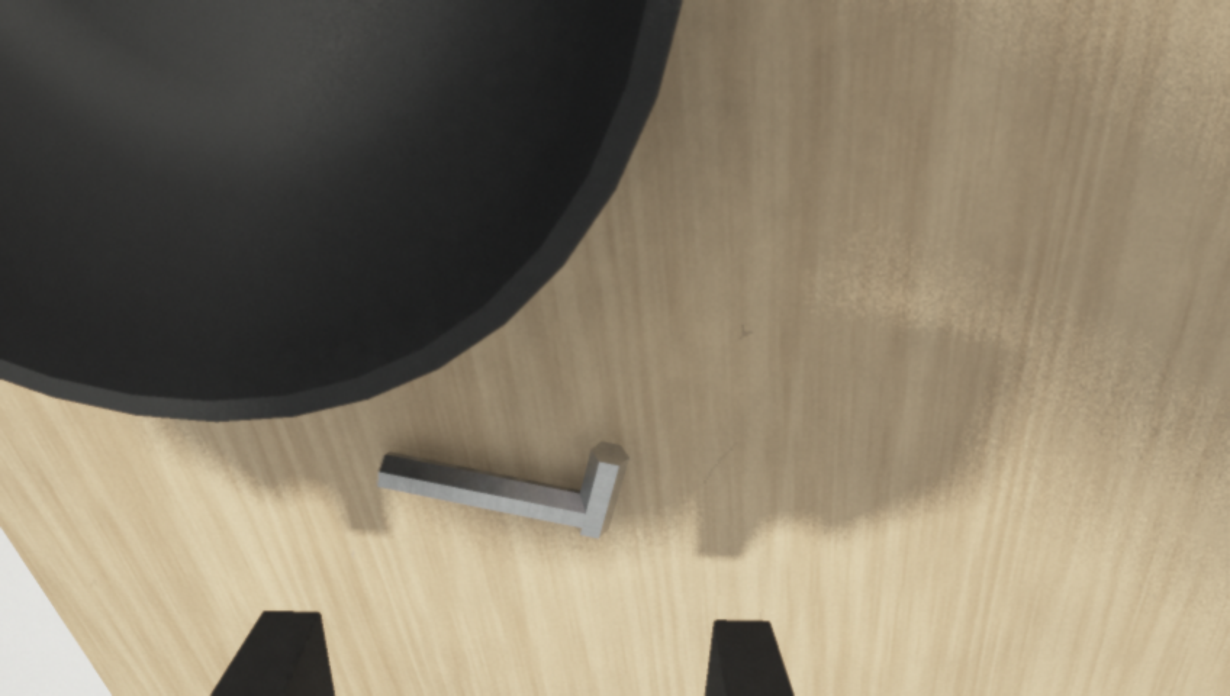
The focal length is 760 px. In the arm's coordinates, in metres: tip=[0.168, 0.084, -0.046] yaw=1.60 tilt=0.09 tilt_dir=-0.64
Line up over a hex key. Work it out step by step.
Hex key: at (515, 490)
Going straight down, the gripper lands at: (546, 524)
Offset right in the picture ≈ -0.005 m
Offset up in the picture ≈ 0.011 m
Picture right, in the arm's axes = (cos(yaw), sin(yaw)) = (cos(1.60), sin(1.60)) = (-0.029, 1.000)
Picture up, in the arm's axes = (-sin(yaw), cos(yaw)) = (-1.000, -0.029)
Move = offset right * picture right + offset up * picture up = -0.005 * (-0.029, 1.000) + 0.011 * (-1.000, -0.029) = (-0.011, -0.005) m
New position = tip + move = (0.168, 0.084) + (-0.011, -0.005) = (0.157, 0.079) m
Distance to move = sqrt((-0.011)^2 + (-0.005)^2) = 0.012 m
Already lined up (within 0.02 m)? 0.012 < 0.02, so yes
